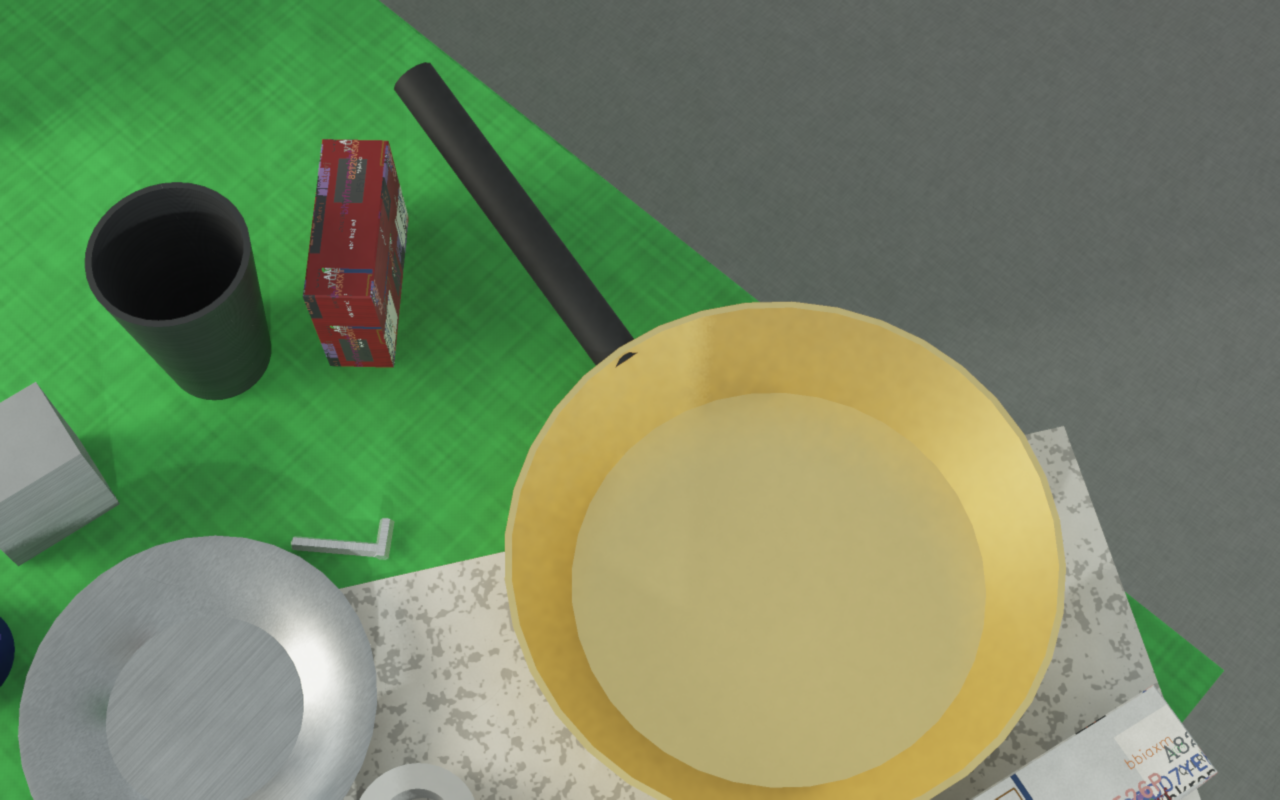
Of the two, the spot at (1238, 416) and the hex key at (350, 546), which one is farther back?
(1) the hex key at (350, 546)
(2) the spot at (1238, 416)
2
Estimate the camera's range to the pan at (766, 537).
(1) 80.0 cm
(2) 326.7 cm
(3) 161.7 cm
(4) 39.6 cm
1
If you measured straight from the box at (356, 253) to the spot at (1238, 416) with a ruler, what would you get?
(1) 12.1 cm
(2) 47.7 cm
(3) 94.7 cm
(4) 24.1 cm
3
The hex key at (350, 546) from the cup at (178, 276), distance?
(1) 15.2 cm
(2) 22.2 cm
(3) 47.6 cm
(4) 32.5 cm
1
